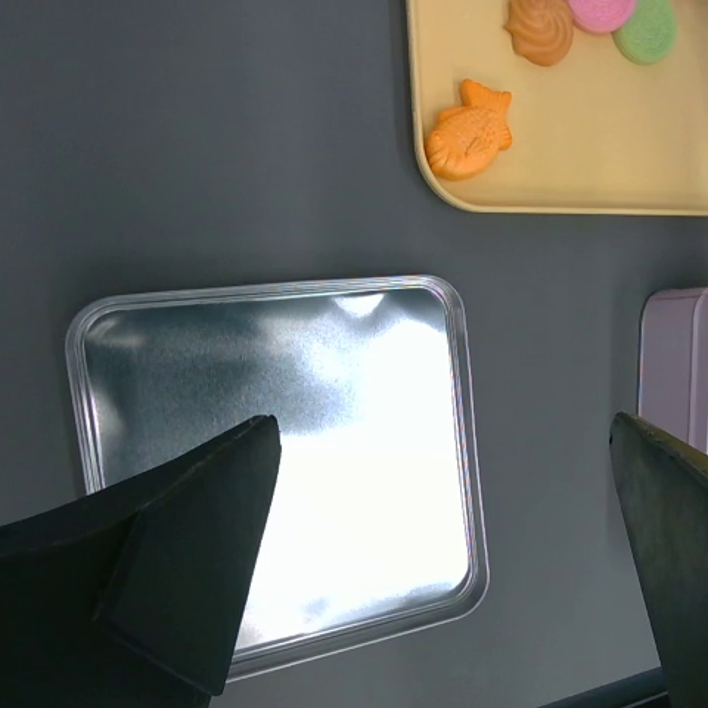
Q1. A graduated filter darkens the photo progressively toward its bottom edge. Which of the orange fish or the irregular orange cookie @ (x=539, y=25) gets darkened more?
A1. The orange fish.

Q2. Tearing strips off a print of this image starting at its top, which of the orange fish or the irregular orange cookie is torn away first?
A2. The irregular orange cookie.

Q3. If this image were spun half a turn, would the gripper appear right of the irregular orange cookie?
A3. Yes.

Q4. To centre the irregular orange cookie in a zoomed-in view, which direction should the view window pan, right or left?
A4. Right.

